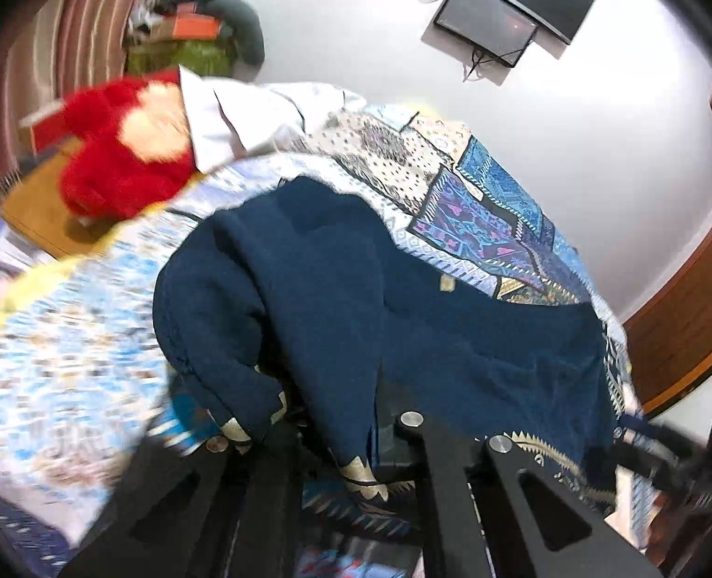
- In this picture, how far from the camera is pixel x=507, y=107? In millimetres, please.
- 1005 millimetres.
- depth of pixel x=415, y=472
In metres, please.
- 0.066 metres.
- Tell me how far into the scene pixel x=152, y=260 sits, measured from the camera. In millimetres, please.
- 152 millimetres.
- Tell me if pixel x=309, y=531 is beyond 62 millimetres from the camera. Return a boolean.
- True
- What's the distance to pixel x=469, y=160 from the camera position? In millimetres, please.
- 546 millimetres.
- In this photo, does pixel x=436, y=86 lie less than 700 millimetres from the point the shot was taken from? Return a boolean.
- False
